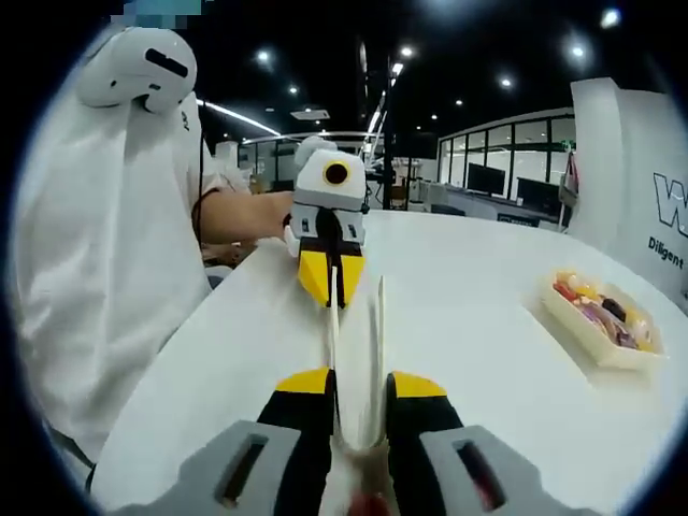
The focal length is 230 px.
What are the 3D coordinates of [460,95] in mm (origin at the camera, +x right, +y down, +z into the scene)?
(1892, -3164, 2871)

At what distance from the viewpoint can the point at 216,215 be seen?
1.001 ft

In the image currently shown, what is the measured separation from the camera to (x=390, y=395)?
8.6cm

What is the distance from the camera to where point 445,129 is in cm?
446.7

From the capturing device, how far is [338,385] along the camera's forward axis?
0.402ft

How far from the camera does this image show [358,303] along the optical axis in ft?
0.68

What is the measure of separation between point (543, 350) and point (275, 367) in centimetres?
21.5

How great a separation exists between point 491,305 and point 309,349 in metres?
0.18

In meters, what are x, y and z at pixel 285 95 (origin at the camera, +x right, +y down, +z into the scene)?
(-1.406, -3.442, 3.326)

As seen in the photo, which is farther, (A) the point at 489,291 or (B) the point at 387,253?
(B) the point at 387,253

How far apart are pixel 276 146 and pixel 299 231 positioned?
5.75 meters

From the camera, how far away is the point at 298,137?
465.9 centimetres

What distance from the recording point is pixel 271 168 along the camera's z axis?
498.6 centimetres

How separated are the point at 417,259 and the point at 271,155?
5.78 meters

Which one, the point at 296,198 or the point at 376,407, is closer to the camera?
the point at 376,407

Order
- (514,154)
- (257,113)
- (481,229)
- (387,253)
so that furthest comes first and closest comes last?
(257,113), (514,154), (481,229), (387,253)

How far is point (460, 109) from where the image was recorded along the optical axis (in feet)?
11.21

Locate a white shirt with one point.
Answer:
(97, 247)
